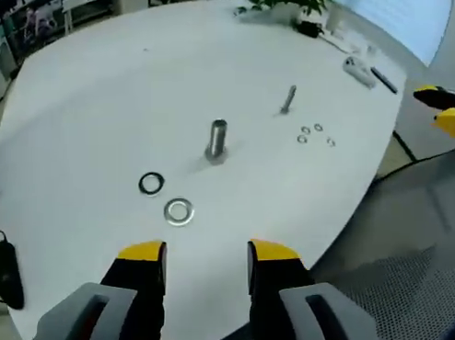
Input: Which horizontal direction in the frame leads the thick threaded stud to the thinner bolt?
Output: Right
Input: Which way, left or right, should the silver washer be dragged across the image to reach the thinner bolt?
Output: Right
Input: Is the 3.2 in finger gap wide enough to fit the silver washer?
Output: Yes
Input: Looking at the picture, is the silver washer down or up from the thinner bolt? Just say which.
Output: Down
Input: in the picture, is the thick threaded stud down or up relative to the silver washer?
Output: Up
